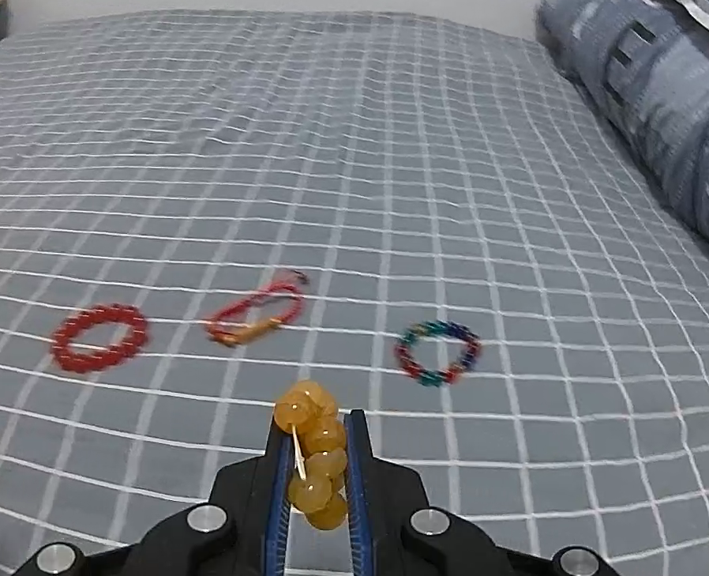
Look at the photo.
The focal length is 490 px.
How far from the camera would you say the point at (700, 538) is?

The camera's distance to the point at (700, 538) comes out to 9.6 inches.

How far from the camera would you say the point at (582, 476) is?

The camera's distance to the point at (582, 476) comes out to 11.3 inches.

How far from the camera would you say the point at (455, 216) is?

The camera's distance to the point at (455, 216) comes out to 20.7 inches.

